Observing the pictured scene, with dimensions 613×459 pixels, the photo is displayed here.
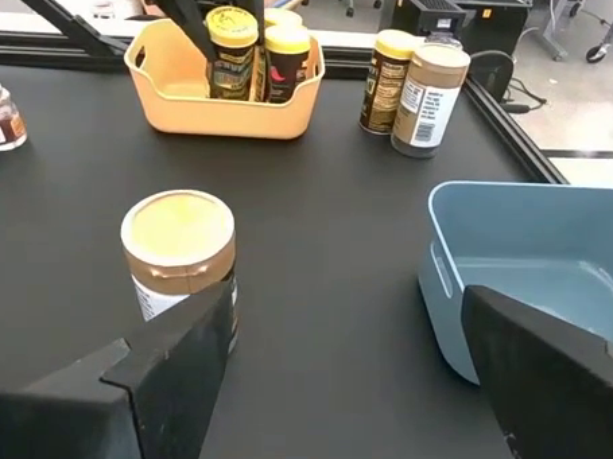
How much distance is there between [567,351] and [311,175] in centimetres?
39.6

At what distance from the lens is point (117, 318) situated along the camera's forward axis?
313mm

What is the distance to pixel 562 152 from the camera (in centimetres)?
223.0

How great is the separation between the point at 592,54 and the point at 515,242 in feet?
11.727

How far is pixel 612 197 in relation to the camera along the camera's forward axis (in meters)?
0.356

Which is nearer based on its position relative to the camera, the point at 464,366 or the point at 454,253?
the point at 464,366

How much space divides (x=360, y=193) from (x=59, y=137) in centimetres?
32.1

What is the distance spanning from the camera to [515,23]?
2.257 meters

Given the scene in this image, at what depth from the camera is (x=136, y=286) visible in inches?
9.21

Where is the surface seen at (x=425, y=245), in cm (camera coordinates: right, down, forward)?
(10.8, 1.5, 39.9)

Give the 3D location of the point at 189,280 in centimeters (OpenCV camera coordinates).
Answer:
(-5.9, 2.6, 22.0)

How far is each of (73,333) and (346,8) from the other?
3.592 m

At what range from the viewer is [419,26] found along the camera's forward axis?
2.023 m

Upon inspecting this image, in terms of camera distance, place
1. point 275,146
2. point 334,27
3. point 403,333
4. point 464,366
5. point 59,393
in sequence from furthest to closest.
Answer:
point 334,27, point 275,146, point 403,333, point 464,366, point 59,393

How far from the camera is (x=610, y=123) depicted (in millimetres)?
2524

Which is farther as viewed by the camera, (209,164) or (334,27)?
(334,27)

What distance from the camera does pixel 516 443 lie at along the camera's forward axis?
8.4 centimetres

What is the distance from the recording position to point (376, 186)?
45.7cm

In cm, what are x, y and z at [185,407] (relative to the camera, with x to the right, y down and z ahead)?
(-2.1, 3.1, 7.6)

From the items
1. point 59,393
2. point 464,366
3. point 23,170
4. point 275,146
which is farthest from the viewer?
point 275,146

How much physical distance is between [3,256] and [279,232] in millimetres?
221

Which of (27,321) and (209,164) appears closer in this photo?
(27,321)

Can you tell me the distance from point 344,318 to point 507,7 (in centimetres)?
242.1
